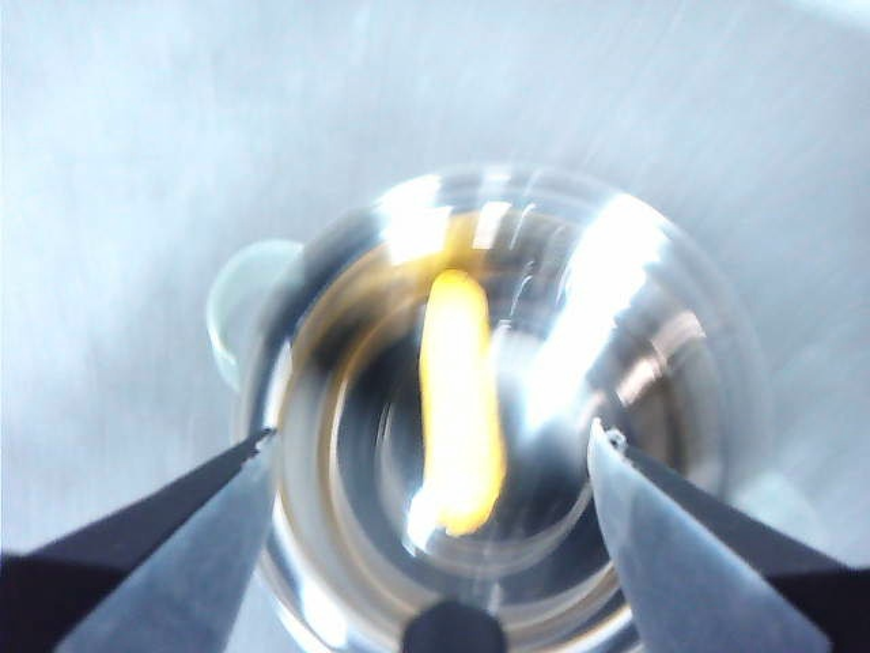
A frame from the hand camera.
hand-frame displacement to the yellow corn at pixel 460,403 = 0.008 meters right; 0.085 meters down; 0.174 meters forward
